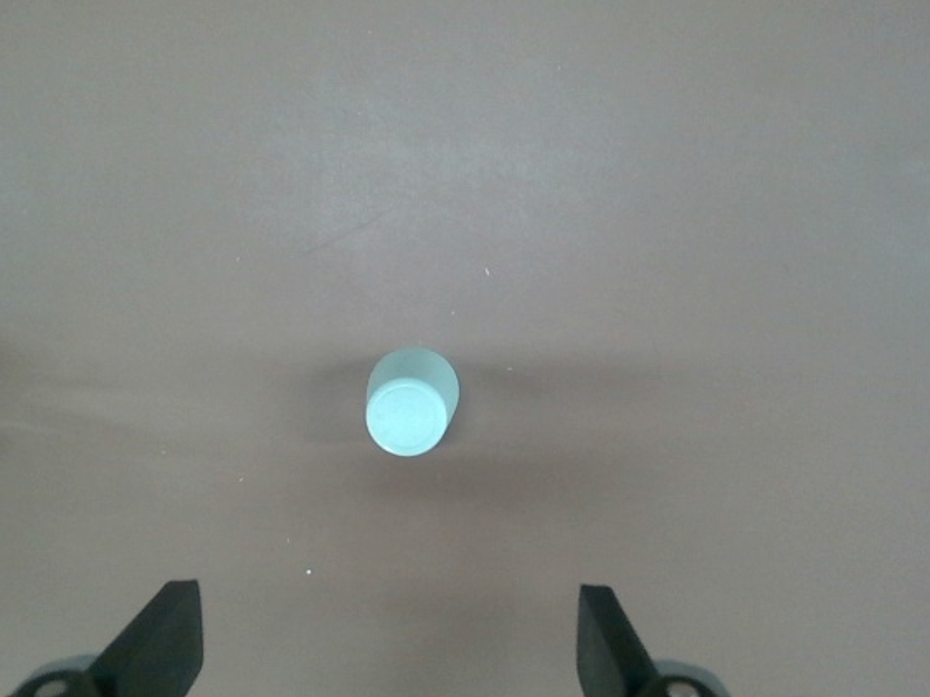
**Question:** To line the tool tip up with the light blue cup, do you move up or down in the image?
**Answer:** Up

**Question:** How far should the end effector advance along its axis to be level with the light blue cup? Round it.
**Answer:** About 28 centimeters

